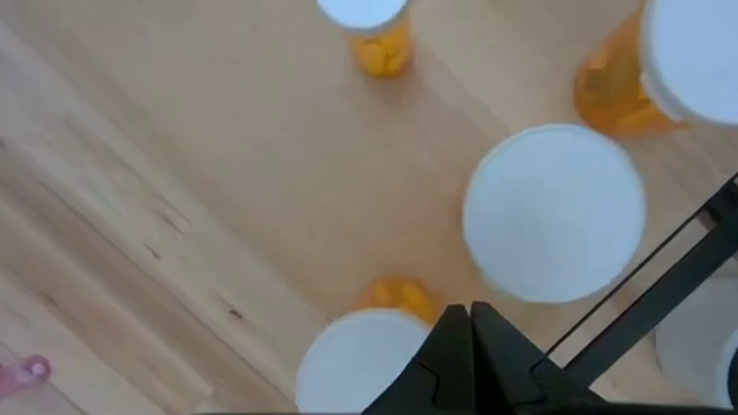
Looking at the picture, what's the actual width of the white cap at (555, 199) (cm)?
It's about 4.4cm across.
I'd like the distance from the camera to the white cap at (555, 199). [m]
About 0.106m.
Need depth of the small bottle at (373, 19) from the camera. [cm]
Close to 10.9cm.
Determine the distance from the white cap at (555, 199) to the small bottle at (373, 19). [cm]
Around 6.2cm, point to point.
